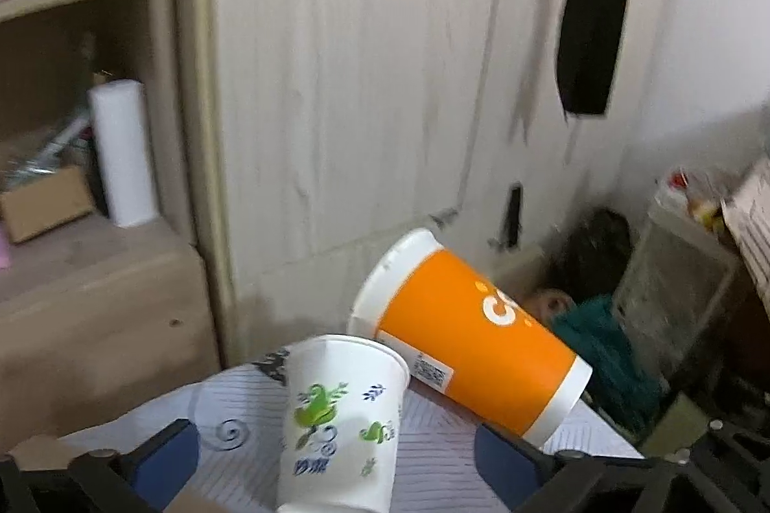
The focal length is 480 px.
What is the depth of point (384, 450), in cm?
21.5
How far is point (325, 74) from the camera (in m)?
0.460
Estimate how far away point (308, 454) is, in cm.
20.8
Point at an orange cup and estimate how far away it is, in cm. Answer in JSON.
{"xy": [464, 338], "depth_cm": 25.9}
